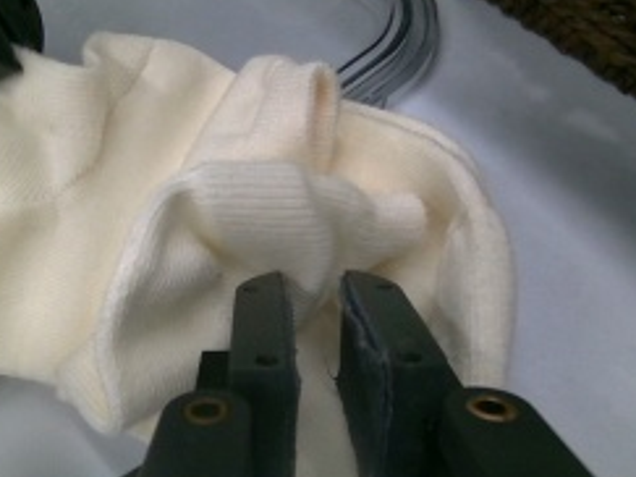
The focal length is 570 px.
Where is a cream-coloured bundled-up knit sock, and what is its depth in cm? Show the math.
Pixel: (74, 203)
Edge pixels: (112, 431), (278, 58)
Span in pixels = sqrt((278 - 112)^2 + (431 - 58)^2) = 408 px
True span: about 7.4 cm
Depth = focal length * true span / span in pixels = 570 * 7.4 / 408 = 10.3 cm
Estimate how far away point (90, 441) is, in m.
0.117
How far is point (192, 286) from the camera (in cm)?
9.2
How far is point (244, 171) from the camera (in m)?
0.088
